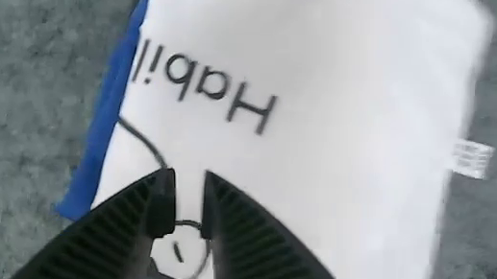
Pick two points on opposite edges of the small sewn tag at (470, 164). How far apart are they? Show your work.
True size ≈ 2.2 cm
Edges: (467, 176), (476, 143)
Size in the image = √((476 − 467)² + (176 − 143)²) = 34 px
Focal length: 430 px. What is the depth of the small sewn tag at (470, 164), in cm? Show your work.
Depth = focal length × true size ÷ size in the image = 430 × 2.2 ÷ 34 = 27.8 cm
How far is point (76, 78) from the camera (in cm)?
26.3
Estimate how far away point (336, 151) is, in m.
0.198
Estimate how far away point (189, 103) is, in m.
0.198
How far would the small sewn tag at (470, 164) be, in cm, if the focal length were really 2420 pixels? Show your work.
Depth = focal length × true size ÷ size in the image = 2420 × 2.2 ÷ 34 = 156.6 cm
